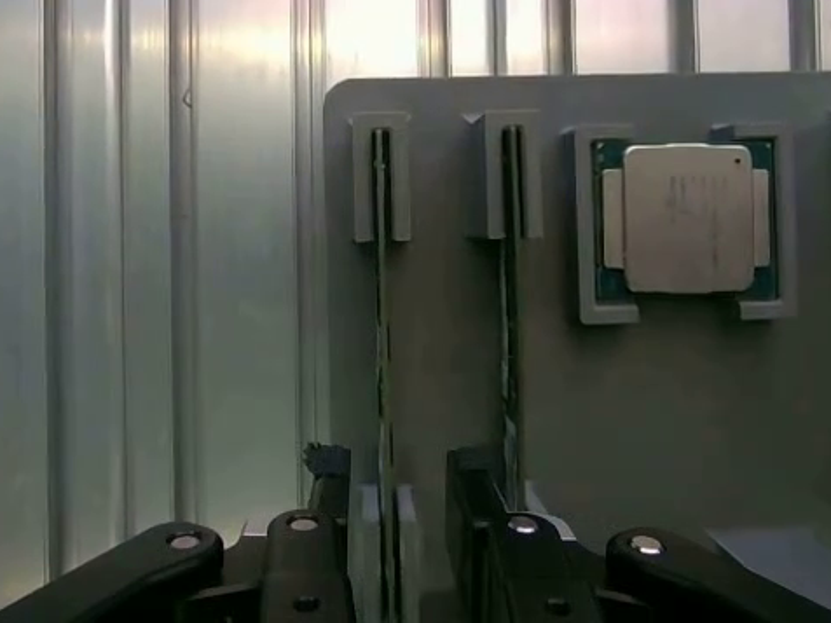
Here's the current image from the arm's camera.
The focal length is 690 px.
**Question:** How far does the square silver processor chip lie from the point of view of this shot in inches?
**Answer:** The photo places the square silver processor chip at a depth of 8 inches.

